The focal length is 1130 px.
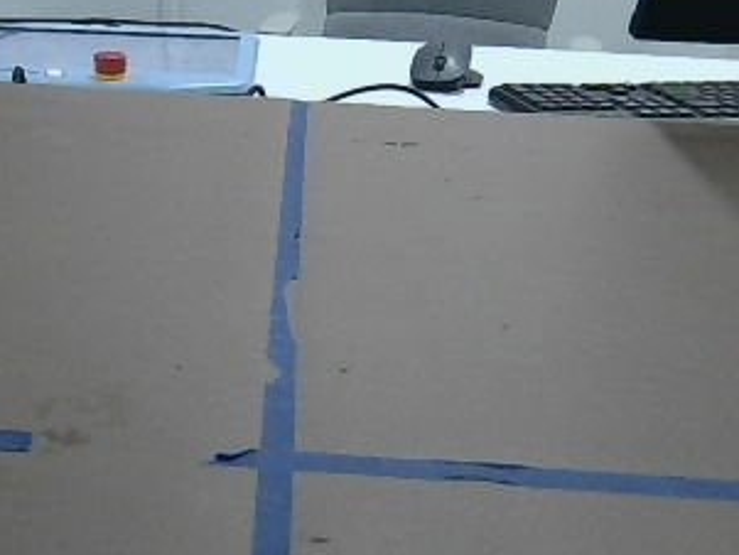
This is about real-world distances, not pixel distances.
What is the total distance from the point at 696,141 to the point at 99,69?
524mm

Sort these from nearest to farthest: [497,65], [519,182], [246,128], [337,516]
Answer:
[337,516], [519,182], [246,128], [497,65]

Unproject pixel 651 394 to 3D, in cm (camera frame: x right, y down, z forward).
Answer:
(9.2, 3.9, 38.6)

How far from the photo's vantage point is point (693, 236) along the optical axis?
53.0 centimetres

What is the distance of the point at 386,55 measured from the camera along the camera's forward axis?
130.1 centimetres

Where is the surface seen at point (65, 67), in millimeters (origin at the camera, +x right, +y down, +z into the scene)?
(-275, -190, 1016)

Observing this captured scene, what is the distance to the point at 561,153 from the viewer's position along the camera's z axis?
0.636m

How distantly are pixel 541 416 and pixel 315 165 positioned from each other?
0.816 feet

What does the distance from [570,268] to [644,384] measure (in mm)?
99

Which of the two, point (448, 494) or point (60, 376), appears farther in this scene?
point (60, 376)

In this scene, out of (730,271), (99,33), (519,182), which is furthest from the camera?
(99,33)

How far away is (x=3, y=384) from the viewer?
1.142ft

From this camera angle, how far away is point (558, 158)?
0.626 meters

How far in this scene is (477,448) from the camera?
0.343 metres

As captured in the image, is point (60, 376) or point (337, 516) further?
point (60, 376)

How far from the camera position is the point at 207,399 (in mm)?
353

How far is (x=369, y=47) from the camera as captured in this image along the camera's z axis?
132.1 centimetres

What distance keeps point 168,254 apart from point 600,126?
0.323m

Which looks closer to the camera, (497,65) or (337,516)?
(337,516)

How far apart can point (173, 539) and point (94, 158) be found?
12.44 inches

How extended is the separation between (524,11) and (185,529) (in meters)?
1.966

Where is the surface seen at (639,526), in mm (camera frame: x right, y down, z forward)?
(72, 68, 314)

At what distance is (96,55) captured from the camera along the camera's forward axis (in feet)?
3.223
